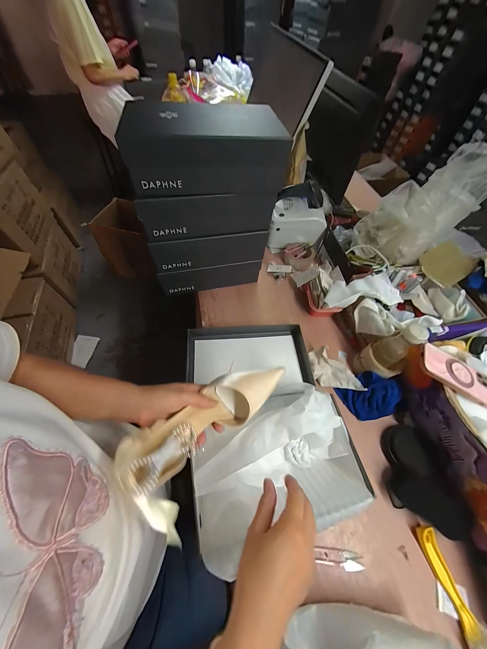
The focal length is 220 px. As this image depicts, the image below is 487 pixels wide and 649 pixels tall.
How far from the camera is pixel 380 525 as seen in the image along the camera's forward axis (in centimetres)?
41.5

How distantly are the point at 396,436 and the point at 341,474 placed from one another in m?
0.161

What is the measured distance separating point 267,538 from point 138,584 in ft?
0.733

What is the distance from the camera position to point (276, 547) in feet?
0.722

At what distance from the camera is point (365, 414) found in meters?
0.512

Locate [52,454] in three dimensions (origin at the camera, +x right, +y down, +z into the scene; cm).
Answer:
(-18.9, 12.9, 21.6)

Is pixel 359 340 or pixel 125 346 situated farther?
pixel 125 346

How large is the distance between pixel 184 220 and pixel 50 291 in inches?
42.20

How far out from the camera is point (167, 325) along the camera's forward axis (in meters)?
1.420

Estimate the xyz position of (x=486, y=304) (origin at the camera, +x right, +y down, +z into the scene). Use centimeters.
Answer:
(65.1, -5.3, 58.4)

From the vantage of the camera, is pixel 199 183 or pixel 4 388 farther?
pixel 199 183

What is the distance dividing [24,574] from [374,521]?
52.4 cm

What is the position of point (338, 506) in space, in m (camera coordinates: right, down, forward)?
(0.157, 0.300, 0.359)

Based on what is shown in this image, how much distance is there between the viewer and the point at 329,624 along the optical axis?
323 millimetres

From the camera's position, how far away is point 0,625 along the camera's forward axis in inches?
5.47

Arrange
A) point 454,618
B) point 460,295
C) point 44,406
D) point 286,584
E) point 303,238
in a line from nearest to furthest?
point 286,584 < point 44,406 < point 454,618 < point 460,295 < point 303,238

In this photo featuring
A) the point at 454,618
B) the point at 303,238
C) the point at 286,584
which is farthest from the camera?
the point at 303,238

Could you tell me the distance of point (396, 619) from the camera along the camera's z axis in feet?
1.084

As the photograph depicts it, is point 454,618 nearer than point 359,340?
Yes

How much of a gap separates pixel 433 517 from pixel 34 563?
58.6 cm

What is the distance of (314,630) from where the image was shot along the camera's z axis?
323mm

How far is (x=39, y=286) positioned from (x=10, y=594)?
1291 millimetres

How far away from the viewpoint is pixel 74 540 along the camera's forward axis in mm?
209
